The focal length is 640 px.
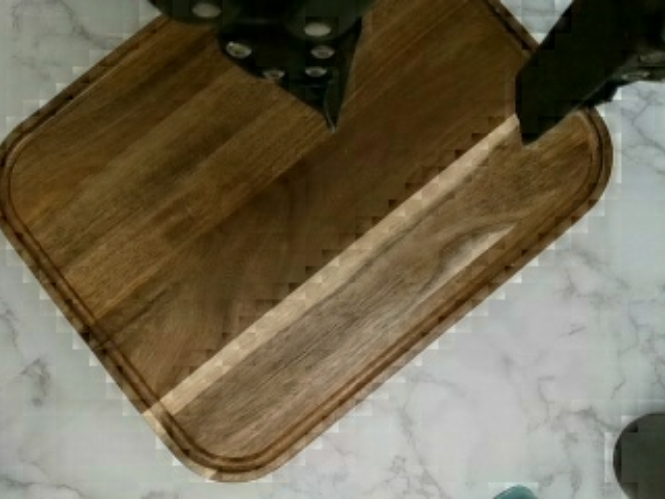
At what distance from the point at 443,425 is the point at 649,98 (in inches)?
11.37

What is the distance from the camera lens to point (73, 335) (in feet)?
1.52

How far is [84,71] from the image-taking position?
48.1 centimetres

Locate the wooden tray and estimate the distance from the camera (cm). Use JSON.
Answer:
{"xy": [294, 258], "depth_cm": 46.0}

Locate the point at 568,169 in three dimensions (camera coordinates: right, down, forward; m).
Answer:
(0.172, -0.058, 0.476)

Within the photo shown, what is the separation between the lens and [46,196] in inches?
18.27

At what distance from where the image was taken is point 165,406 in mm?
448

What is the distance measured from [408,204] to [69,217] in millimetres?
247

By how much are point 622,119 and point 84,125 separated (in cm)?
40.3

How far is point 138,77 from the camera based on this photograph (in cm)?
47.7

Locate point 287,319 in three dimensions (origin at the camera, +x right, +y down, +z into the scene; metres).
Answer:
(-0.032, 0.050, 0.456)

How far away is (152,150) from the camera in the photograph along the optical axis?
469mm

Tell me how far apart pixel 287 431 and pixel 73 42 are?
33.3 cm

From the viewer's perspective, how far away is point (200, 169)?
46.7 cm

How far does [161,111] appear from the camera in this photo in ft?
1.55
